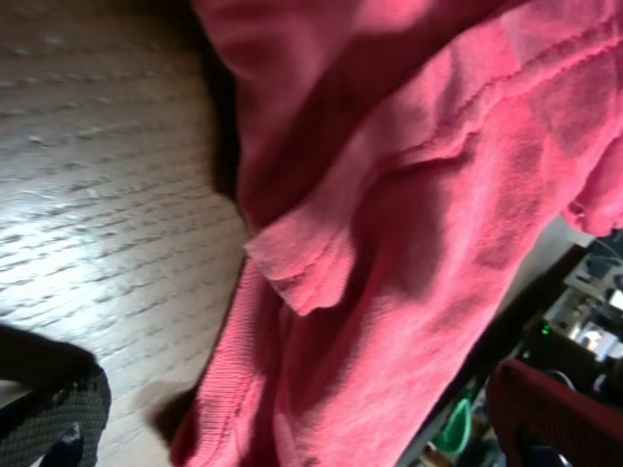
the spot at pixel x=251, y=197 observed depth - 90 millimeters
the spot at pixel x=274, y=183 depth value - 87 millimeters
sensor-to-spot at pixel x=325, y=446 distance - 117 millimeters
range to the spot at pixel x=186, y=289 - 104 millimeters
